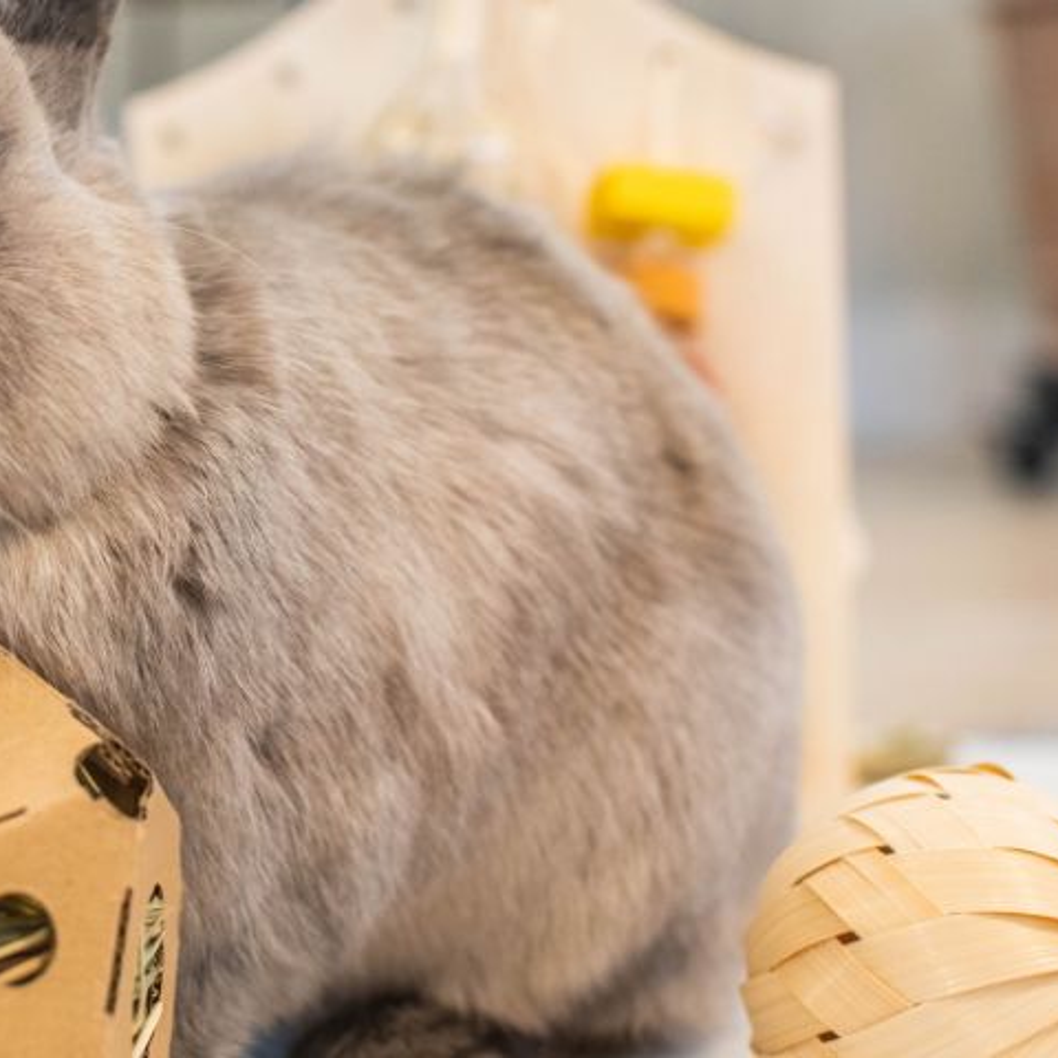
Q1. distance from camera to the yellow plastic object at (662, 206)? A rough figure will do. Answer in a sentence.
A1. Measured from the camera, the yellow plastic object at (662, 206) is 92 cm away.

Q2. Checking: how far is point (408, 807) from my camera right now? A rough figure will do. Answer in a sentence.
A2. From the viewpoint of this photo, point (408, 807) is 71 cm away.

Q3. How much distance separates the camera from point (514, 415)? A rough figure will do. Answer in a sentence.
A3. Point (514, 415) lies at roughly 75 cm from the camera.

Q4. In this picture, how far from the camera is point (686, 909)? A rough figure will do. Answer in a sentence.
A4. The camera depth at point (686, 909) is 78 cm.

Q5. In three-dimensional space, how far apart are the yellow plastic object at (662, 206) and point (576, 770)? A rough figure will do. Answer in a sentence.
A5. The straight-line distance between the yellow plastic object at (662, 206) and point (576, 770) is 22 cm.

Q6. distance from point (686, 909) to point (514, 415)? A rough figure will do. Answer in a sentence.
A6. Point (686, 909) and point (514, 415) sit about 12 cm from each other.

